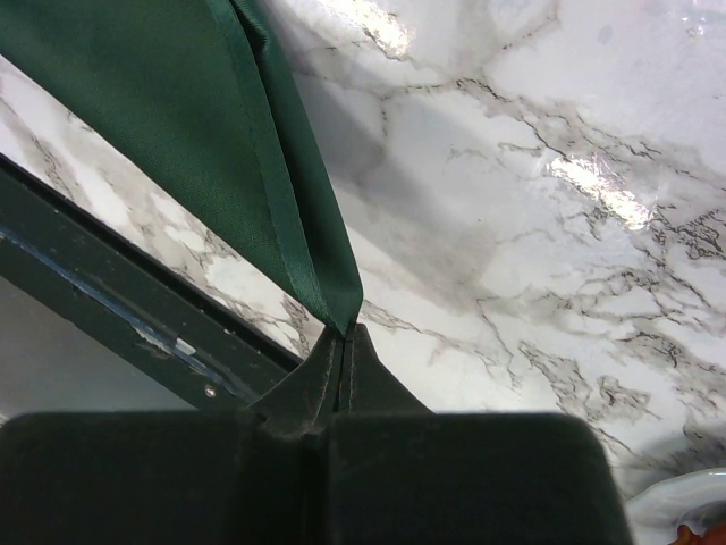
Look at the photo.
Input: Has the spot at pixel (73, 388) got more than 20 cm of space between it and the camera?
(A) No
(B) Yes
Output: B
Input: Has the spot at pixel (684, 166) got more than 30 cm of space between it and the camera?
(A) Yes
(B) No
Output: B
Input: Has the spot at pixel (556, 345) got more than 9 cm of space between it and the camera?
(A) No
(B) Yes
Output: B
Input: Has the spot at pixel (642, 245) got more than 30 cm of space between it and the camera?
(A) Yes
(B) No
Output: B
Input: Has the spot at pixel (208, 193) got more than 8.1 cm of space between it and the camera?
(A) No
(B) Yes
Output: B
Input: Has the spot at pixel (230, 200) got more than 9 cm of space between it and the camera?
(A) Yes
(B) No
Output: A
